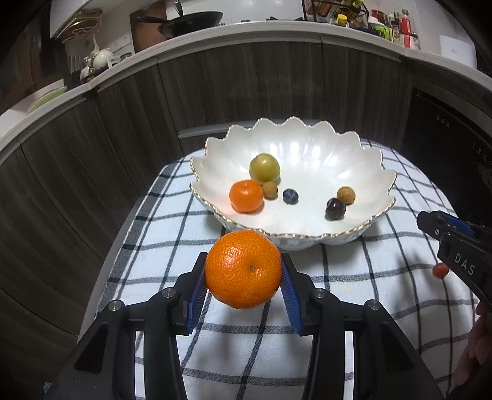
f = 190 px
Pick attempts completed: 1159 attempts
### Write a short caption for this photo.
A robot gripper holds an orange in front of a white bowl of fruit on a checked cloth.

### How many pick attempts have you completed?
1159 attempts

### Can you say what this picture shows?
It shows your black gripper holding an orange fruit over a table with a checked cloth, with a scalloped white bowl of small fruits behind it and a kitchen counter in the background.

### Depth reading at the green fruit located at (264,168), in millimeters? Answer in a sentence.
The camera's distance to the green fruit located at (264,168) comes out to 265 millimetres.

### Measure the width of the large orange located at (243,272) from the image. (in millimeters) Answer in a sentence.
The real-world width of the large orange located at (243,272) is close to 41 millimetres.

